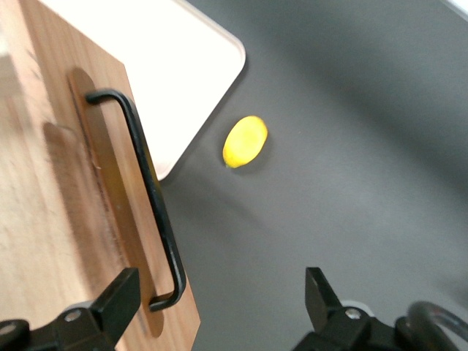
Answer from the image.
Question: In the picture, is the yellow lemon further left or further right than the black bar handle?
Answer: Right.

Question: The yellow lemon stays put; to reach it, must the black bar handle move farther from the camera or closer to it?
Answer: Farther.

Question: With the black bar handle as the fixed target, is the yellow lemon moved down or up in the image?
Answer: Down.

Question: The yellow lemon wider than 39 mm? Yes or no?
Answer: Yes.

